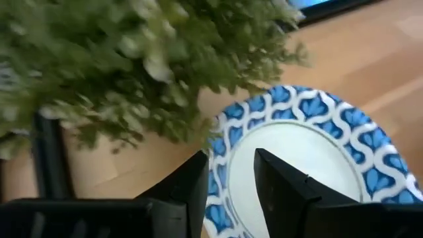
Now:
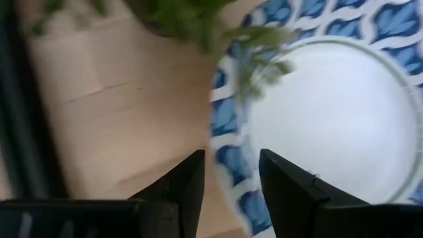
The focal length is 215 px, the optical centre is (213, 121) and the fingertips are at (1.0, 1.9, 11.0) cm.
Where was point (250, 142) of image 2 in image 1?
[231, 202]
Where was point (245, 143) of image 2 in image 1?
[225, 204]
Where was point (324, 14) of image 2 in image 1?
[267, 108]
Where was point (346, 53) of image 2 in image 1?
[290, 129]
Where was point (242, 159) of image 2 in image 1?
[223, 214]
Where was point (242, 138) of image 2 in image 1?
[223, 198]
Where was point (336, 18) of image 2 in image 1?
[275, 109]
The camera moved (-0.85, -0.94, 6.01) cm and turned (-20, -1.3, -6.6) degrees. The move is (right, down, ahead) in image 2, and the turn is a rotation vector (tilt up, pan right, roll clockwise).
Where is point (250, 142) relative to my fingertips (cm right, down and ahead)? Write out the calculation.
In image 1: (231, 202)
Lens distortion: small
With the camera's turn undone = (231, 202) rotated by (20, 1.3, 6.6) degrees = (230, 125)
Shift in x = 230 - 250 = -20 px
Pixels from centre = 230 - 213 = 17 px
Depth = (focal length * move right - pixels from centre * move ahead) / shift = (215 * (-0.85) - 17 * 6.01) / (-20) = (-182.75 - 102.17) / (-20) = -284.92 / (-20) = 14.2 cm
Right of the camera = (x - centre x) * depth / focal length = (250 - 213) * 14.2 / 215 = 2.4 cm
Down from the camera = (y - centre y) * depth / focal length = (142 - 121) * 14.2 / 215 = 1.4 cm
From the fingertips = (right, down, depth) - fingertips = (2.4, 1.4, 14.2) - (1.0, 1.9, 11.0) = (1.4, -0.5, 3.2) cm
Between the fingers? no
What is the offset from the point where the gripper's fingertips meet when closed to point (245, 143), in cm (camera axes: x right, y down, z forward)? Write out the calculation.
In image 1: (225, 204)
Lens distortion: small
With the camera's turn undone = (225, 204) rotated by (20, 1.3, 6.6) degrees = (224, 126)
Shift in x = 224 - 245 = -21 px
Pixels from centre = 224 - 213 = 11 px
Depth = (focal length * move right - pixels from centre * move ahead) / shift = (215 * (-0.85) - 11 * 6.01) / (-21) = (-182.75 - 66.11) / (-21) = -248.86 / (-21) = 11.9 cm
Right of the camera = (x - centre x) * depth / focal length = (245 - 213) * 11.9 / 215 = 1.8 cm
Down from the camera = (y - centre y) * depth / focal length = (143 - 121) * 11.9 / 215 = 1.2 cm
From the fingertips = (right, down, depth) - fingertips = (1.8, 1.2, 11.9) - (1.0, 1.9, 11.0) = (0.8, -0.7, 0.9) cm
Between the fingers? maybe
